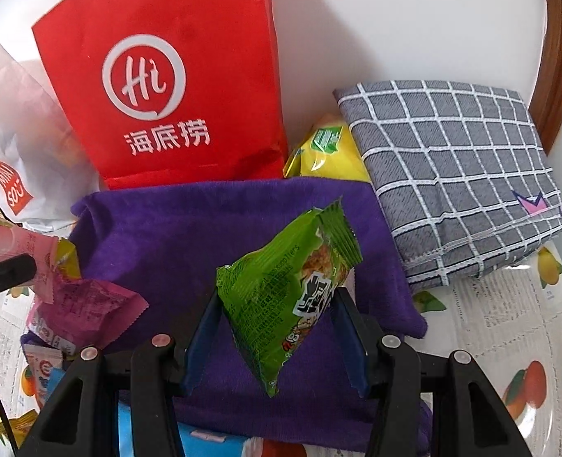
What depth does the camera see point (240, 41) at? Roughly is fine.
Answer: 6 in, roughly.
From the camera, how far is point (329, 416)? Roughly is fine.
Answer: Close to 5 in.
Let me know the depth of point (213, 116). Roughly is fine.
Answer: Somewhere near 8 in.
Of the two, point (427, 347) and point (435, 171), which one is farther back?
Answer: Looks like point (435, 171).
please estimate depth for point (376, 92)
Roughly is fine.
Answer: Maybe 9 in.
